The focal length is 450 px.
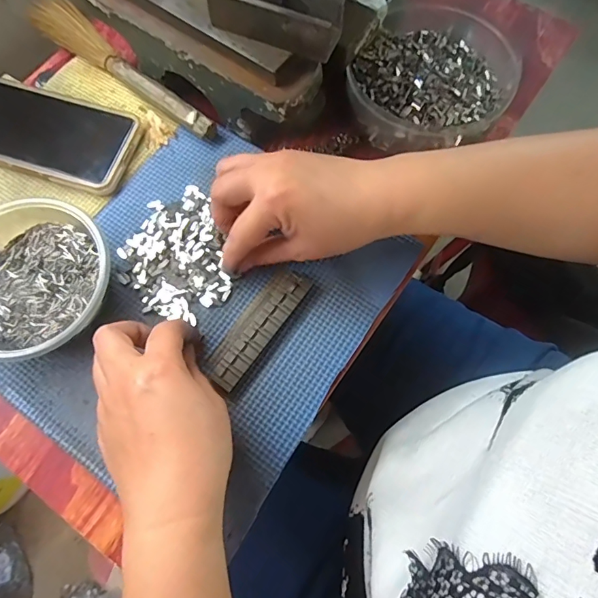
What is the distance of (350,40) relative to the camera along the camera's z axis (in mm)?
344

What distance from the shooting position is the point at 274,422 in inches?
12.26

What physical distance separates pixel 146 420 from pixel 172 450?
23 mm

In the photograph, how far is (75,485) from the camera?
30.4cm

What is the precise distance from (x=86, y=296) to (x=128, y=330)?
50 millimetres

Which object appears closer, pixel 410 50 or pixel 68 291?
pixel 68 291

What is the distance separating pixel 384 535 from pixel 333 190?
226 mm

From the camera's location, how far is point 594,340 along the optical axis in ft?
2.08

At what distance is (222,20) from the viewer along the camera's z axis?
12.53 inches

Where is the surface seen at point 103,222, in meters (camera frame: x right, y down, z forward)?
(-0.158, -0.061, 0.359)

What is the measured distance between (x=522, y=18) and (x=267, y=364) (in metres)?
0.41

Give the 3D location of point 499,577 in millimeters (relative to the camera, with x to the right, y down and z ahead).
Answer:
(80, 112, 182)

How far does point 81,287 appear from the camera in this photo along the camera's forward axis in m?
0.32

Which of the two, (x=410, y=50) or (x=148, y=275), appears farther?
(x=410, y=50)

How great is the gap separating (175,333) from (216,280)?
7.2cm

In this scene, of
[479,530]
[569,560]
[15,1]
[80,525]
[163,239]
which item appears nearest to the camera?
[569,560]

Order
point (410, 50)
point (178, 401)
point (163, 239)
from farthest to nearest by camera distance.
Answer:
point (410, 50)
point (163, 239)
point (178, 401)

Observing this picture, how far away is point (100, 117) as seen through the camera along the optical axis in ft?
1.25

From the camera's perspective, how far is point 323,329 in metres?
0.34

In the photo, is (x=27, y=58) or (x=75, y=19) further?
(x=27, y=58)

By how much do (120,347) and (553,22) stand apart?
0.49 m

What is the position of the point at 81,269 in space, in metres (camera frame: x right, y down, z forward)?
(-0.156, -0.021, 0.317)

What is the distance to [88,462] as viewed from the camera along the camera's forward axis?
0.983 ft
